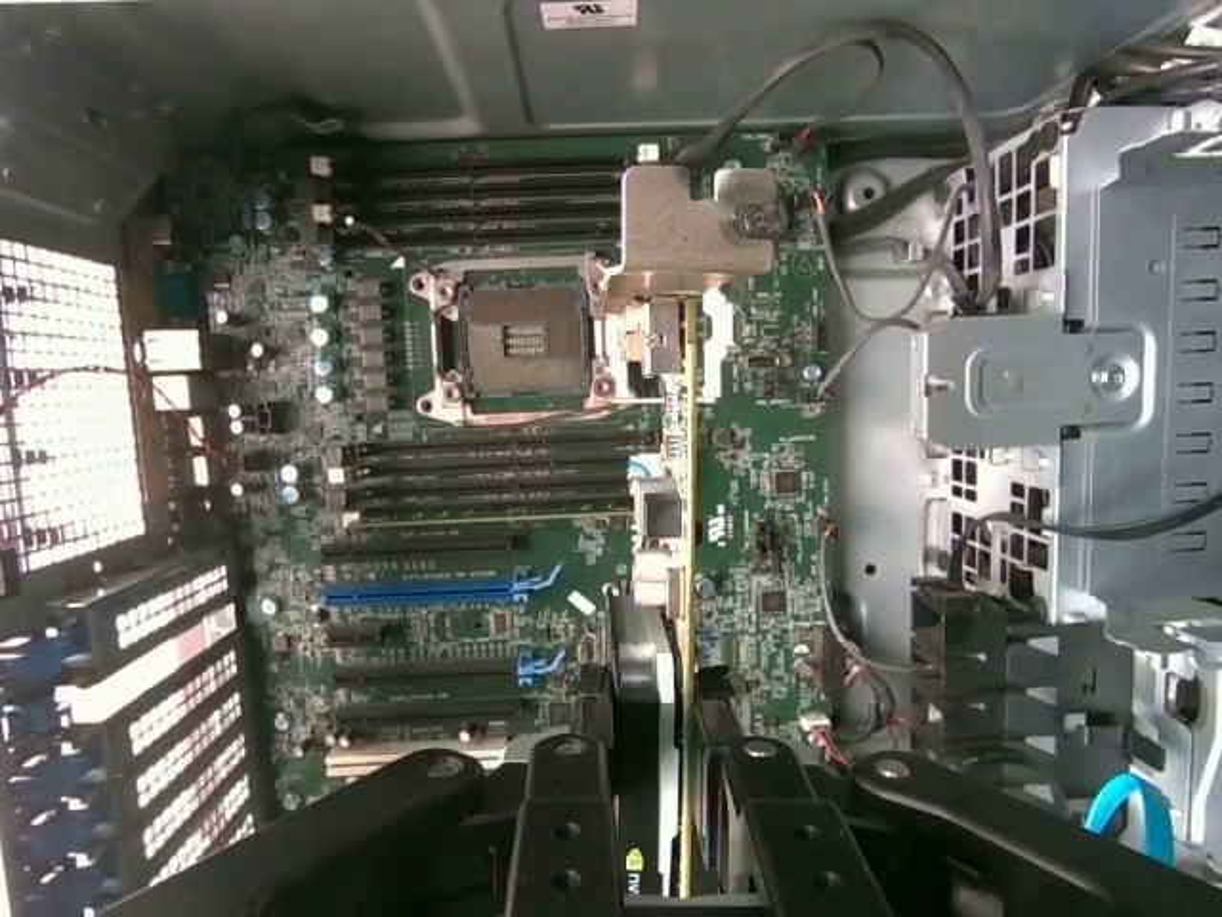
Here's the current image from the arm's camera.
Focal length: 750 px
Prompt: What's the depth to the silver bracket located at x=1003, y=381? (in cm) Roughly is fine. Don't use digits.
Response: twenty-eight centimetres

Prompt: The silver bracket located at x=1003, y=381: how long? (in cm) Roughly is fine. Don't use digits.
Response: nine centimetres

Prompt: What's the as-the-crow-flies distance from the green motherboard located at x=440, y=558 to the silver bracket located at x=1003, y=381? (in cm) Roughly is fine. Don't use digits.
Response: twenty-five centimetres

